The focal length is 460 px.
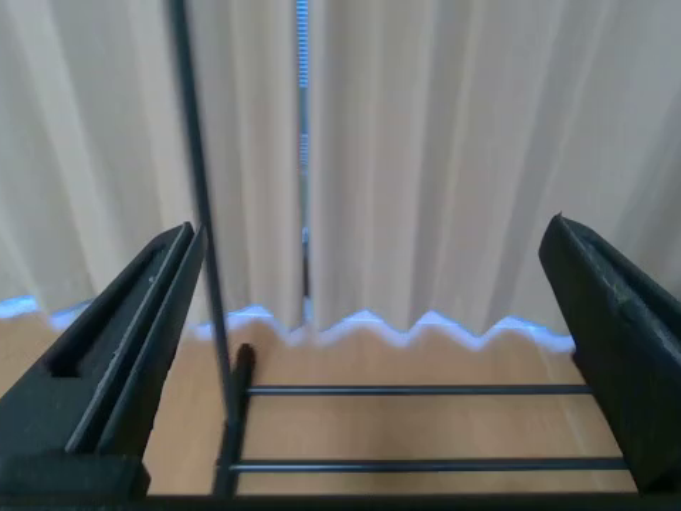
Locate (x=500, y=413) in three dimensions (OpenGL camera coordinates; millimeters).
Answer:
(310, -308, -906)

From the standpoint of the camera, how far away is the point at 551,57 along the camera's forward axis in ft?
2.300

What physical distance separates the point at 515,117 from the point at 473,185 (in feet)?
0.482

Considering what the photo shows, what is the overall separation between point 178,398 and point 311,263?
0.377 metres

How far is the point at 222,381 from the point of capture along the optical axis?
77.5 cm

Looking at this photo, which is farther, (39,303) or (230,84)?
(39,303)

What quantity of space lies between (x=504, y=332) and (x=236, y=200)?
675 mm

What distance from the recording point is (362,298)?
3.466 ft

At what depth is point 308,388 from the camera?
3.059ft

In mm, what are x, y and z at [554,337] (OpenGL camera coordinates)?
(485, -185, -1057)

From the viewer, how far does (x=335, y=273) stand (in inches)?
38.74

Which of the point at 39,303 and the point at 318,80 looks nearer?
the point at 318,80

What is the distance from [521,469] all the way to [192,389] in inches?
25.08

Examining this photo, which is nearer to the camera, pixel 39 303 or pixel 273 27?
pixel 273 27

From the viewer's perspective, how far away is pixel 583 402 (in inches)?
36.69

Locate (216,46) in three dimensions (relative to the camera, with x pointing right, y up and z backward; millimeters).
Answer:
(-202, 340, -747)

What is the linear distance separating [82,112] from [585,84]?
85.6 centimetres

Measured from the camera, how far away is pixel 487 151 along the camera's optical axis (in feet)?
2.702

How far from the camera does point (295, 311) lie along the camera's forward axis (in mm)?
1028

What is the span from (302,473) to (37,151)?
78.1 cm

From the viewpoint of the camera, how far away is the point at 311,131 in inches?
30.69
